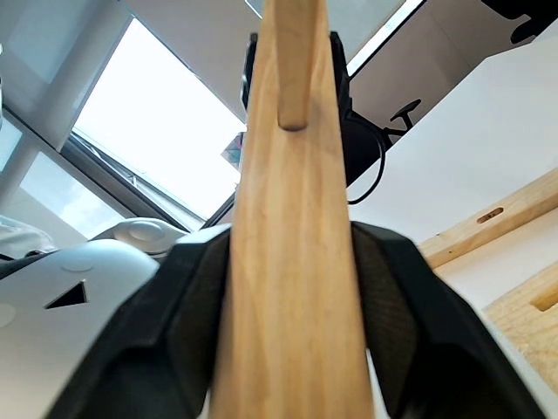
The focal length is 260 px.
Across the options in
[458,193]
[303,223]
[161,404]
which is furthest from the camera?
[458,193]

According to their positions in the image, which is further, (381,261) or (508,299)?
(508,299)

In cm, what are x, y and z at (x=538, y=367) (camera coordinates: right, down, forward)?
(17.3, 9.9, 17.6)

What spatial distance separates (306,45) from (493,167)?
17.30 inches

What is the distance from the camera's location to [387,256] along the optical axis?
0.068 meters

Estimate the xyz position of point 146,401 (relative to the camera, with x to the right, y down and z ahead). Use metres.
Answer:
(-0.030, 0.040, 0.058)

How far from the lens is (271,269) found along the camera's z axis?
8.0 cm

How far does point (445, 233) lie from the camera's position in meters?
0.339

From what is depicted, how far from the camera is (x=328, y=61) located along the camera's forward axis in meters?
0.127

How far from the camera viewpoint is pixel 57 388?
0.414ft

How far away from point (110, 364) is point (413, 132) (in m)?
0.846

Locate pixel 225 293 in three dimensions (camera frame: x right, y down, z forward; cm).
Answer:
(-1.8, 2.2, 8.1)

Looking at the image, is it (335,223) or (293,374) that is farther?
(335,223)

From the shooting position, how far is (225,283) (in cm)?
8.2

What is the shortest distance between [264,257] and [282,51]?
0.064 m

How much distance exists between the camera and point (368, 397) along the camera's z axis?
68 millimetres

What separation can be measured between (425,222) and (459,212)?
50mm

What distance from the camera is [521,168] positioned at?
349mm

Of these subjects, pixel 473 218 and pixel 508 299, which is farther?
pixel 473 218

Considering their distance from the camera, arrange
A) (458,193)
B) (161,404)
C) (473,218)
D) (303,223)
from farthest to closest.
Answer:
(458,193) → (473,218) → (303,223) → (161,404)

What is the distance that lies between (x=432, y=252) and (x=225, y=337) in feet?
1.087

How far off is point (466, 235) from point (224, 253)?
1.082 feet

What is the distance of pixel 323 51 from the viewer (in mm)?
129
